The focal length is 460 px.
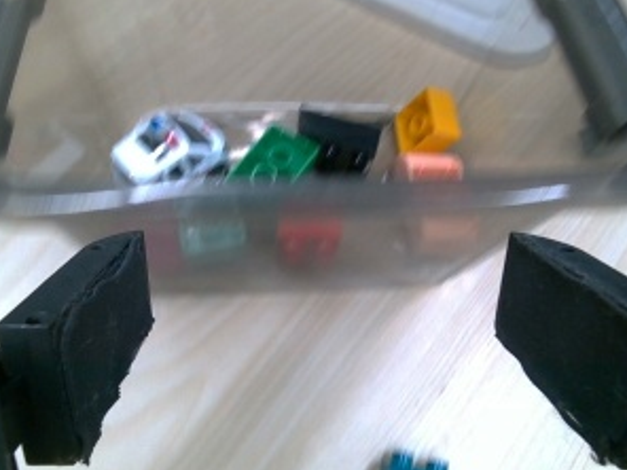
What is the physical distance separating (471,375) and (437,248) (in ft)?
0.26

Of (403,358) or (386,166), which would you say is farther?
(386,166)

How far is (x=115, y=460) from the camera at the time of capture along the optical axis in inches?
8.09

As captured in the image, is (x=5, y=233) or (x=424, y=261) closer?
(x=424, y=261)

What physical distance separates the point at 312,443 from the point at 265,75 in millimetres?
234

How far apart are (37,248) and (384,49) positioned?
0.876 ft

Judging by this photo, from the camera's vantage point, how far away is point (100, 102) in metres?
0.25

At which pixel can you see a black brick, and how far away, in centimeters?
(346, 138), 25.7 centimeters

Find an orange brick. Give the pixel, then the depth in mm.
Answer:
(426, 117), 274 mm

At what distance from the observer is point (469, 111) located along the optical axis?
1.040 ft

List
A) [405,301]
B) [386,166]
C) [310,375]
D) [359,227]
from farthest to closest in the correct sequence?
[386,166]
[405,301]
[310,375]
[359,227]

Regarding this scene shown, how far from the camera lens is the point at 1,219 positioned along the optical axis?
0.395ft

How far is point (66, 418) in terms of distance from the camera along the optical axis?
6.5 cm

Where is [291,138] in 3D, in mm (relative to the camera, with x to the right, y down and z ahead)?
(-13, -54, 259)

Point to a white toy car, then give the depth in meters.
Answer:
[164,147], 0.233 meters

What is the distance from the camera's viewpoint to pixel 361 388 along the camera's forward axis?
23.2 cm

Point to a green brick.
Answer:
(284,157)

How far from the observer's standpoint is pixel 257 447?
0.706 feet

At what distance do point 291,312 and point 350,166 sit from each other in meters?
0.09

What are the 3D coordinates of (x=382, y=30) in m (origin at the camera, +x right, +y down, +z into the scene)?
(0.051, -0.153, 0.348)

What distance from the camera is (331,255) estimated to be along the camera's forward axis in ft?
0.68
